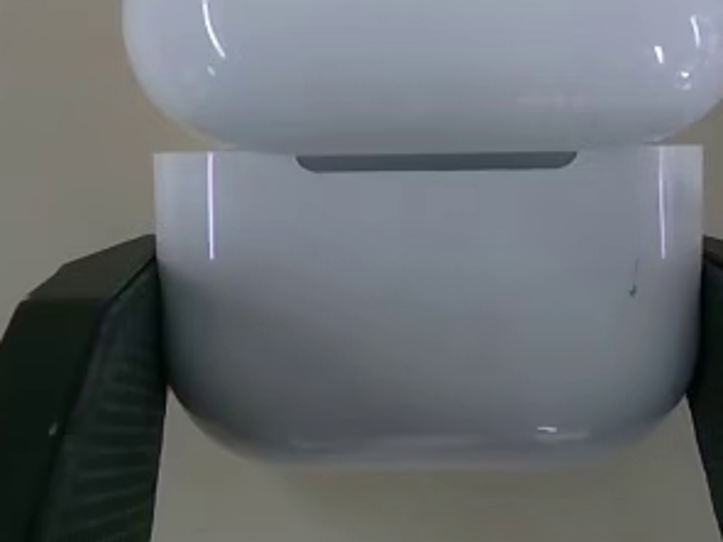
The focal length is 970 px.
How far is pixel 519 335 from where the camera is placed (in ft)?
0.275

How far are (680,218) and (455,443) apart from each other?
0.028 m

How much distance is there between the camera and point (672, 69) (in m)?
0.073

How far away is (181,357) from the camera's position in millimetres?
88

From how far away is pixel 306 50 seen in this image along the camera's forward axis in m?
0.073

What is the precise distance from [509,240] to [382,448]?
2.2cm

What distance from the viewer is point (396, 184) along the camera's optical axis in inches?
3.22

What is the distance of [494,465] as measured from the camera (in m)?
0.089

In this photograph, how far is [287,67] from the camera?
0.073 metres

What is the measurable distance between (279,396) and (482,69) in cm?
3.4

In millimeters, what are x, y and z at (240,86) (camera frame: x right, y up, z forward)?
(-9, 14, 74)

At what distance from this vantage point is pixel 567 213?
0.082 meters

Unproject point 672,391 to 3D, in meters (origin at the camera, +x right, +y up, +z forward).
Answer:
(0.028, -0.011, 0.088)

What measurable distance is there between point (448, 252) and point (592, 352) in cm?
1.5

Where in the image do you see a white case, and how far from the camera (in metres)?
[431, 216], 0.082 metres
